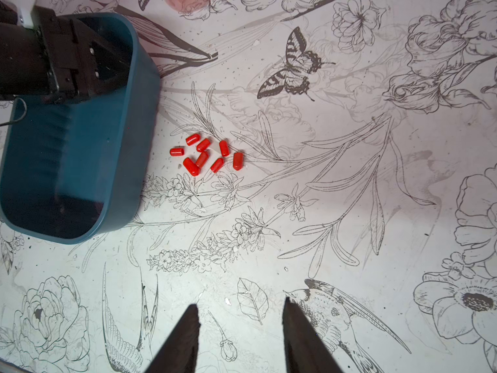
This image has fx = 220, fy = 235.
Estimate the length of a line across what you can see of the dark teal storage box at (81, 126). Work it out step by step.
Physical size ≈ 16.9 cm
Opposite edges: (26, 115), (151, 141)
Size in pixels = √((151 - 26)² + (141 - 115)²) = 128 px
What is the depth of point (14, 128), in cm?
27.7
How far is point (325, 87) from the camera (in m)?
0.25
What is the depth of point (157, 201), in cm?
28.7
